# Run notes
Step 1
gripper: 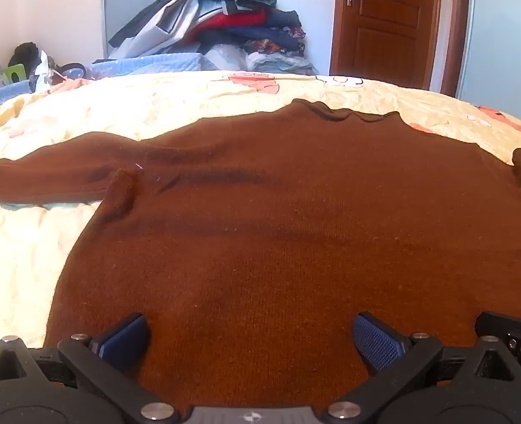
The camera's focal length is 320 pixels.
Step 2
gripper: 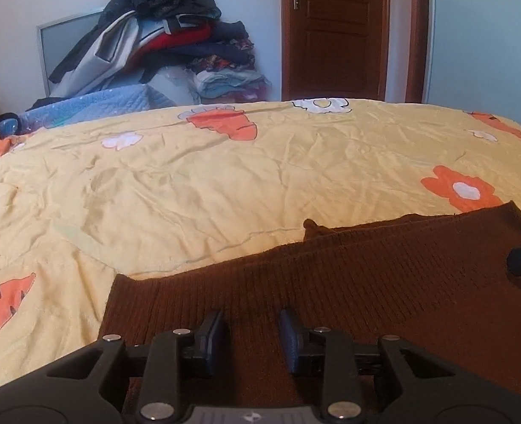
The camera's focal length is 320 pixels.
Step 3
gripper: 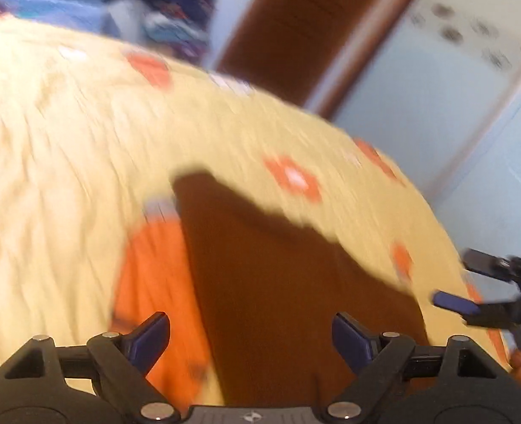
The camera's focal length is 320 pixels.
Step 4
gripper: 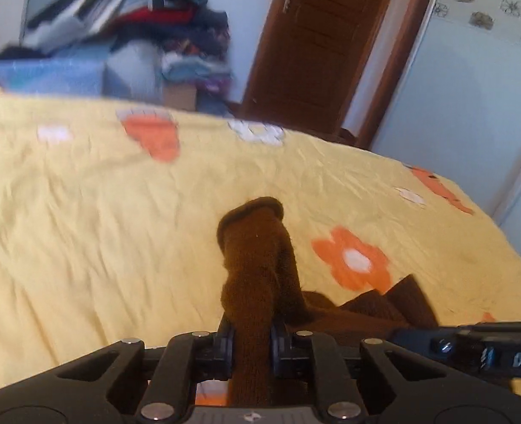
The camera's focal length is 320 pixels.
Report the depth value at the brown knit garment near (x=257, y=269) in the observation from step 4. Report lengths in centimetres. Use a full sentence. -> Measured from the camera, the brown knit garment near (x=257, y=269) in the observation from step 4 is 13.1 centimeters away.
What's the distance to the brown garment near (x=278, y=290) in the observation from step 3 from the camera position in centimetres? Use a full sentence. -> The brown garment near (x=278, y=290) in the observation from step 3 has a depth from the camera of 24.5 centimeters.
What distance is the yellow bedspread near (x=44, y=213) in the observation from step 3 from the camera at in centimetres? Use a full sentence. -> The yellow bedspread near (x=44, y=213) in the observation from step 3 has a depth from the camera of 19.3 centimeters.
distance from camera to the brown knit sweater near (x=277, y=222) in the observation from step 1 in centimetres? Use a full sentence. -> The brown knit sweater near (x=277, y=222) in the observation from step 1 is at a depth of 23.5 centimeters.
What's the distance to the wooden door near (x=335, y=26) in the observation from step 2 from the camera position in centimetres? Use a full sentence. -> The depth of the wooden door near (x=335, y=26) in the observation from step 2 is 204.3 centimeters.
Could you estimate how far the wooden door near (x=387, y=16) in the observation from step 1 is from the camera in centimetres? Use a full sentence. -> The depth of the wooden door near (x=387, y=16) in the observation from step 1 is 199.2 centimeters.
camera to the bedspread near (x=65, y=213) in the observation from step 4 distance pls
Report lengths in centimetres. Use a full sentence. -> The bedspread near (x=65, y=213) in the observation from step 4 is at a depth of 24.9 centimeters.
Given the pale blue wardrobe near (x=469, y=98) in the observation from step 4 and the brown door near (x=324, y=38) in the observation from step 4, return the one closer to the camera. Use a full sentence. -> Weighing the pale blue wardrobe near (x=469, y=98) in the observation from step 4 against the brown door near (x=324, y=38) in the observation from step 4 for camera distance, the nearer is the pale blue wardrobe.
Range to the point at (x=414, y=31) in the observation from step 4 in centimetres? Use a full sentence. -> The point at (x=414, y=31) in the observation from step 4 appears at a camera distance of 112.8 centimeters.
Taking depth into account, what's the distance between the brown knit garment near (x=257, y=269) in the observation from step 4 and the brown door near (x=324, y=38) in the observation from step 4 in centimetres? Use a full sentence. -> The 3D distance between the brown knit garment near (x=257, y=269) in the observation from step 4 and the brown door near (x=324, y=38) in the observation from step 4 comes to 242.1 centimeters.
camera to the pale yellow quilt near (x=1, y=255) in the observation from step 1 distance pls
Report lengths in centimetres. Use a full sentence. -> The depth at the pale yellow quilt near (x=1, y=255) in the observation from step 1 is 19.9 centimeters.
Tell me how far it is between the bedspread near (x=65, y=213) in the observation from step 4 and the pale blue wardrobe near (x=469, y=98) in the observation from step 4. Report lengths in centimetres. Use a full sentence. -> The actual distance between the bedspread near (x=65, y=213) in the observation from step 4 and the pale blue wardrobe near (x=469, y=98) in the observation from step 4 is close to 122.9 centimeters.
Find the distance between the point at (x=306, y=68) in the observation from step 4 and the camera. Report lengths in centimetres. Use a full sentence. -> The camera sees the point at (x=306, y=68) in the observation from step 4 at a depth of 220.0 centimeters.
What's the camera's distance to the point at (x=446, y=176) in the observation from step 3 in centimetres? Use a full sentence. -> The camera is separated from the point at (x=446, y=176) in the observation from step 3 by 100.3 centimeters.
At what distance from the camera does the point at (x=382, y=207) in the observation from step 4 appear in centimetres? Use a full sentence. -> The estimated depth of the point at (x=382, y=207) in the observation from step 4 from the camera is 43.6 centimeters.
